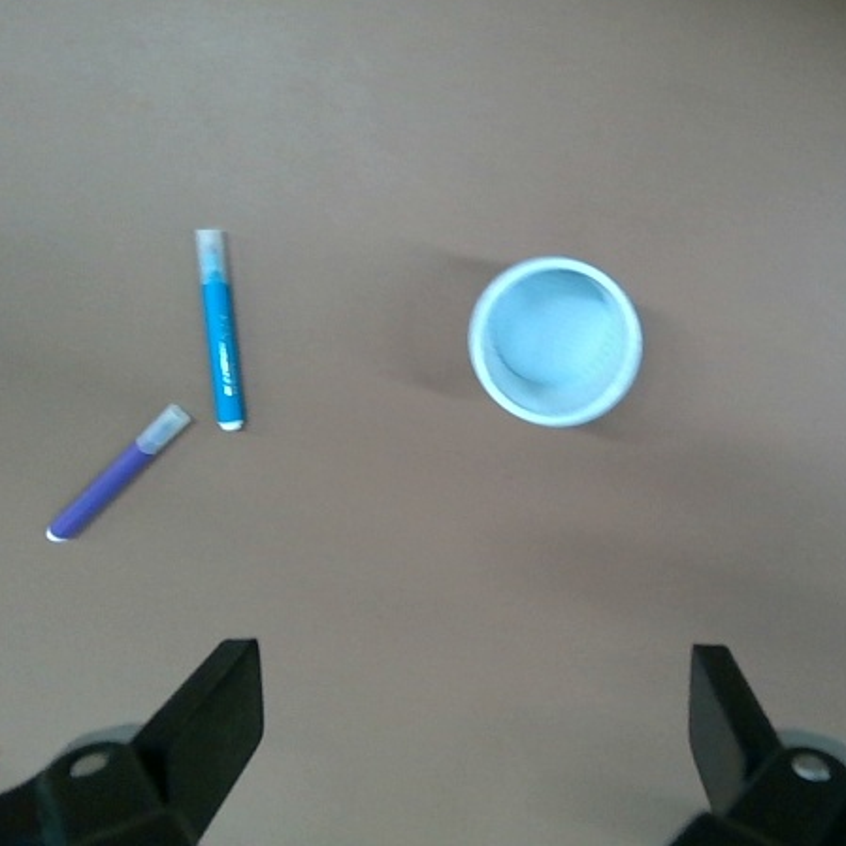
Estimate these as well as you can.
**With a tolerance of 48 millimetres, is the gripper pointed at the pale blue cup seen at [554, 326]? Answer yes or no.**
no

**How far to the side of the end effector does the blue marker seen at [211, 244] lie, in millimeters? Roughly is fine.**
left by 194 millimetres

**left or right for the purple marker seen at [136, 458]**
left

**How should the TCP move vertically in its camera image, up or down, to point straight at the blue marker seen at [211, 244]?**
up

**After a 600 millimetres push forward along its pointing axis, is the end effector still shy of the pale blue cup seen at [554, 326]? Answer yes or no.**
no

